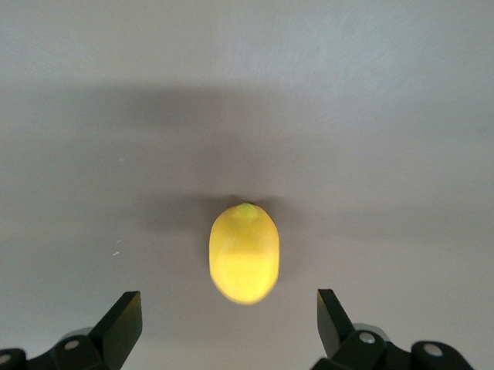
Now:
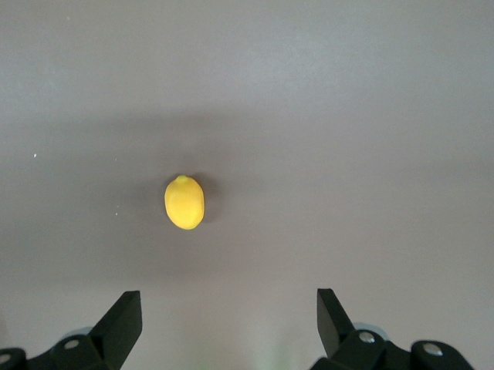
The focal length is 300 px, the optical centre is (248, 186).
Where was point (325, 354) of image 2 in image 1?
on the gripper
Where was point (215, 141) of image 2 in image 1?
[313, 142]
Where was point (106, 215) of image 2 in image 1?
[97, 250]
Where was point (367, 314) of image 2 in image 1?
out of view
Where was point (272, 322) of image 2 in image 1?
out of view
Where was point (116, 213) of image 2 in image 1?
[115, 250]
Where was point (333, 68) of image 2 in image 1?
out of view
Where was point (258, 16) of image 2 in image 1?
out of view
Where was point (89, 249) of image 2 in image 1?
[66, 299]
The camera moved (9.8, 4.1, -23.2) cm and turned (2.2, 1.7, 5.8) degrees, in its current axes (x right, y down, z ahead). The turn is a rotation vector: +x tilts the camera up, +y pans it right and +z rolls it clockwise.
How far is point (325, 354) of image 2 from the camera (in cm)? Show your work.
In image 1: it moves with the camera, so can't triangulate
Depth ≈ 63.0 cm
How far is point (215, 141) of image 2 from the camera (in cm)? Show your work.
In image 1: (313, 142)
Lens distortion: small
With the camera's turn undone = (313, 142) rotated by (-2.2, -1.7, -5.8) degrees = (299, 148)
Parallax in x = 299 - 215 = 84 px
Pixels from centre = 299 - 248 = 51 px
Depth = (focal length · move right - pixels from centre · move ahead) / parallax = (300 · 9.8 - 51 · (-23.2)) / 84 = (2940 - (-1183.2)) / 84 = 4123.2 / 84 = 49.1 cm
